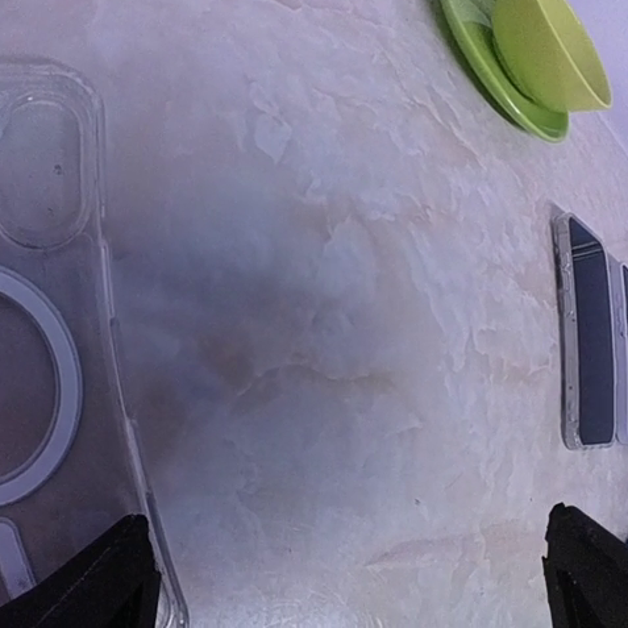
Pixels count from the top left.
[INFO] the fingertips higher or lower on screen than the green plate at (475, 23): Lower
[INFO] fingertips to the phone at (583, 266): 25.8cm
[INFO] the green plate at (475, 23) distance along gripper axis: 25.3cm
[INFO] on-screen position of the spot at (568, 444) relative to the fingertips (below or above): Above
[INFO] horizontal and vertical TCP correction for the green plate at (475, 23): Right 8.7cm / up 14.5cm
